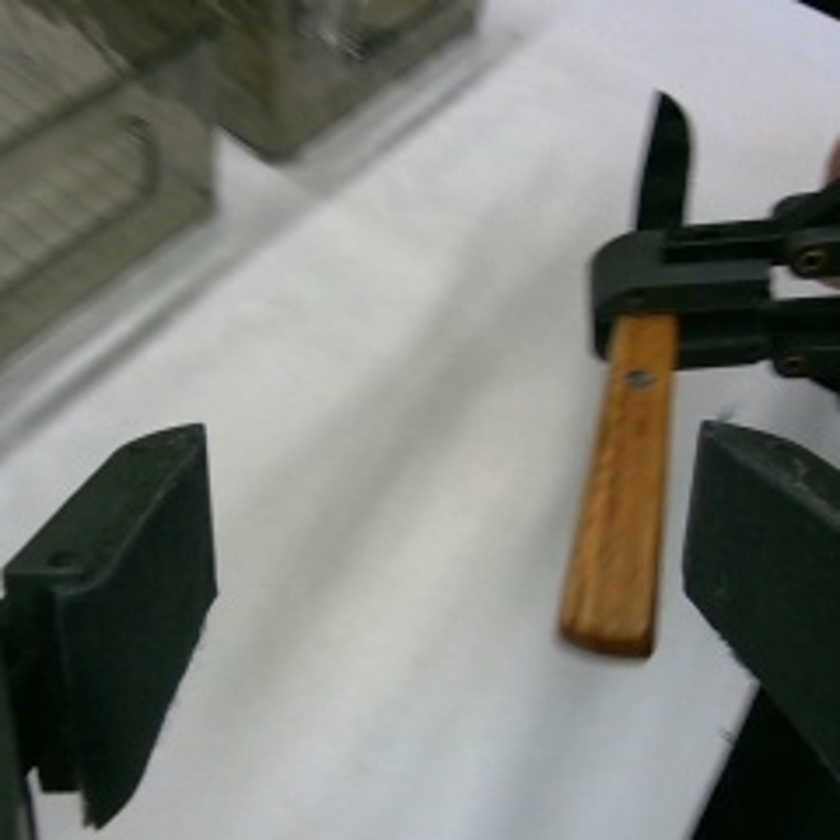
The real-world width of the wooden handle is close to 0.5 inches.
Seen from the camera, the wooden handle lies at a depth of 5.3 inches.
